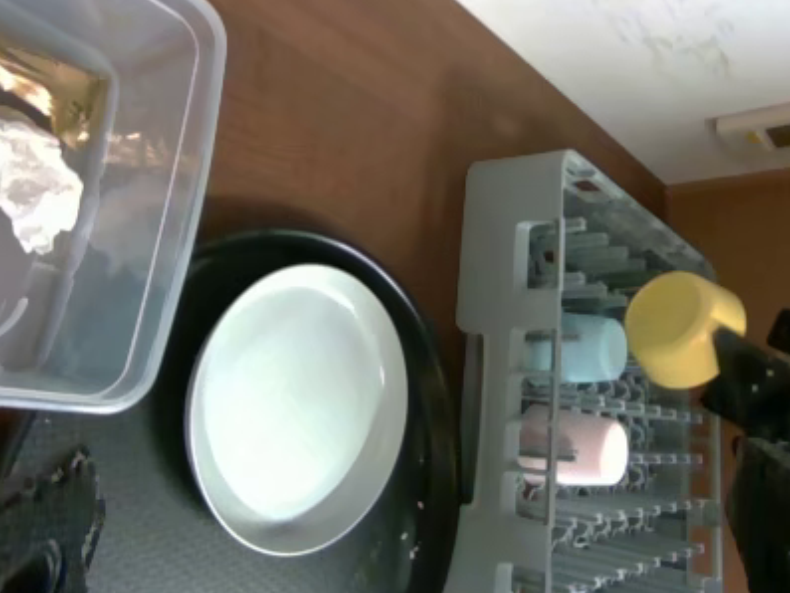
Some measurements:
How far from the camera would you say the gold foil wrapper is in cm? Leave out the unit.
31.4
In the tool frame, what's the up-or-down component of the offset to the gold foil wrapper from the tool axis in cm? Leave out the unit. Positive means up.
+0.3
how far is the hand from the plate seen at [295, 389] at the finger tips
[cm] Leave out the unit.
36.5
